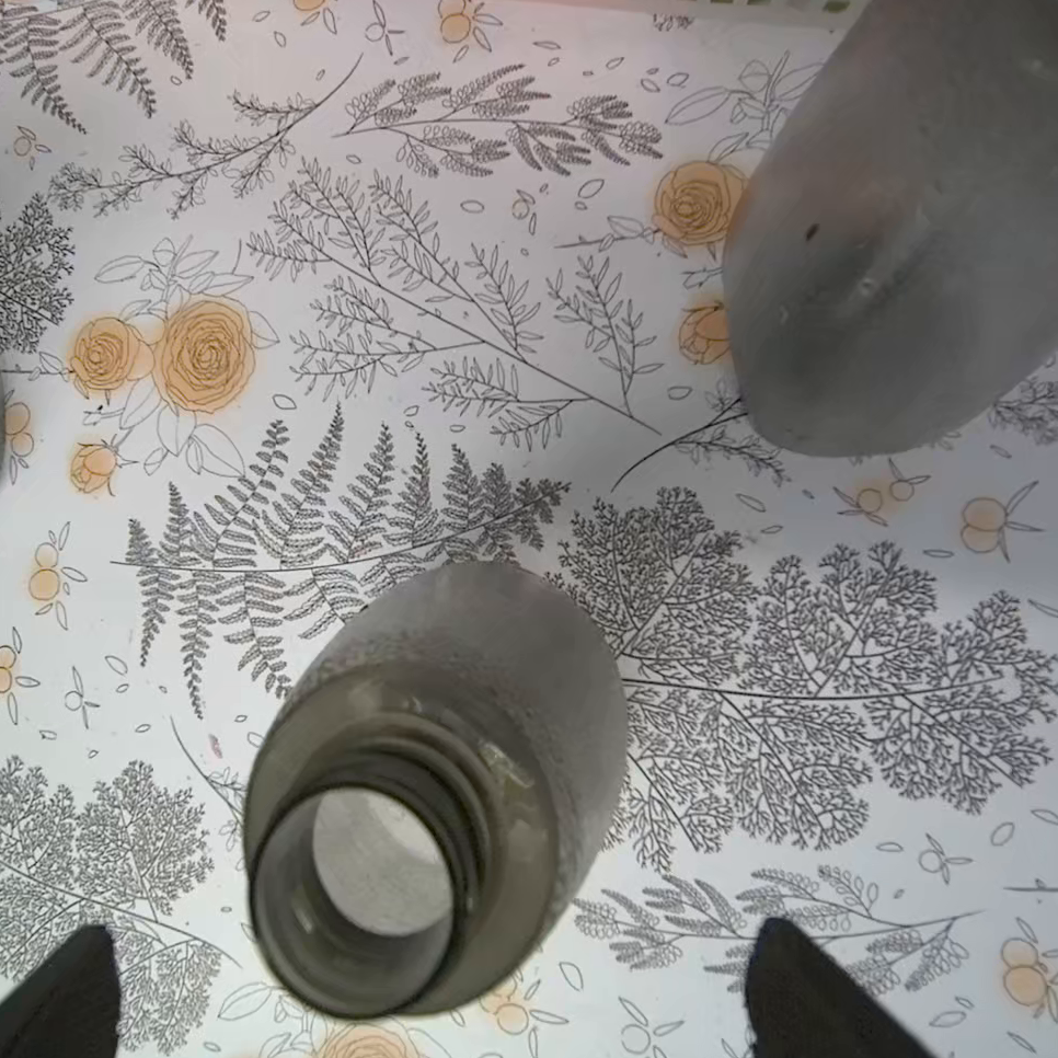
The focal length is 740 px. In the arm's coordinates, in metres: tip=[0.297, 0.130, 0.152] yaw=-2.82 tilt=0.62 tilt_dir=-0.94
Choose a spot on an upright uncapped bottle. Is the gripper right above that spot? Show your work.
Upright uncapped bottle: pixel (436, 815)
Spot straight below the gripper: (431, 964)
Error right in the image ≈ 0.003 m
Error up in the image ≈ 0.020 m
Image right, in the arm's axes = (cos(yaw), sin(yaw)) = (cos(-2.82), sin(-2.82)) = (-0.949, -0.316)
Image up, in the arm's axes = (-sin(yaw), cos(yaw)) = (0.316, -0.949)
Move = error right × image right + error up × image up = 0.003 × (-0.949, -0.316) + 0.020 × (0.316, -0.949) = (0.003, -0.020) m
Goal = tip + move = (0.297, 0.130) + (0.003, -0.020) = (0.300, 0.110) m
Length of the move = √(0.003² + (-0.020)²) = 0.02022 m
Lined up (within 0.02 m)? 0.02022 ≥ 0.02, so no
